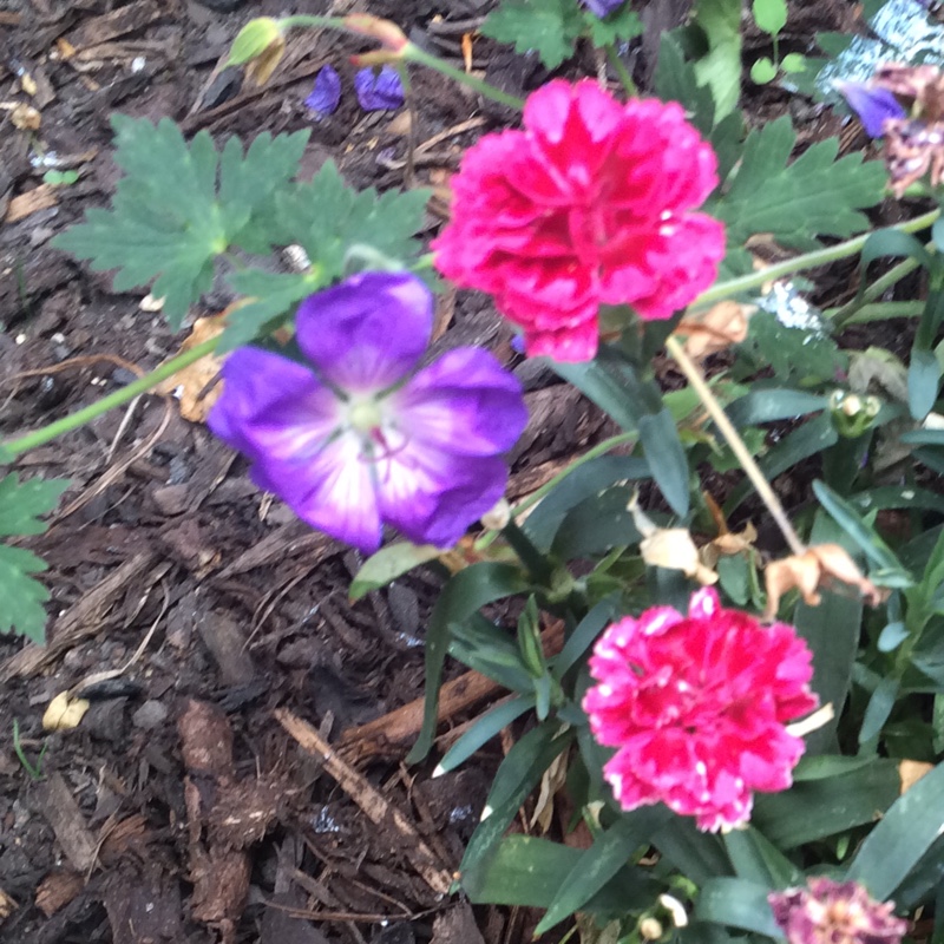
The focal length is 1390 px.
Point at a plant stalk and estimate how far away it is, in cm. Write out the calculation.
Position in the image: (734, 444)
Opposite edges: (670, 338), (802, 552)
Size in the image = √((802 − 670)² + (552 − 338)²) = 251 px
Physical size ≈ 3.9 cm
Distance from the camera = focal length × physical size / size in the image = 1390 × 3.9 / 251 = 21.6 cm
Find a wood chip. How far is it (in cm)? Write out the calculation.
Position in the image: (369, 802)
Opposite edges: (280, 708), (450, 887)
Size in the image = √((450 − 280)² + (887 − 708)²) = 247 px
Physical size ≈ 5.4 cm
Distance from the camera = focal length × physical size / size in the image = 1390 × 5.4 / 247 = 30.4 cm
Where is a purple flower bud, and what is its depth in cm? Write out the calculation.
Position in the image: (373, 417)
Opposite edges: (224, 365), (505, 466)
Size in the image = √((505 − 224)² + (466 − 365)²) = 299 px
Physical size ≈ 4.7 cm
Distance from the camera = focal length × physical size / size in the image = 1390 × 4.7 / 299 = 21.8 cm
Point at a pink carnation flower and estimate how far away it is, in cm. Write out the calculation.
Position in the image: (584, 215)
Opposite edges: (445, 274), (714, 158)
Size in the image = √((714 − 445)² + (274 − 158)²) = 293 px
Physical size ≈ 4.2 cm
Distance from the camera = focal length × physical size / size in the image = 1390 × 4.2 / 293 = 19.9 cm
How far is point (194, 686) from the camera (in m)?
0.320
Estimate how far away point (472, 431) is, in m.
0.218
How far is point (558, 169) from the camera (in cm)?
19.8
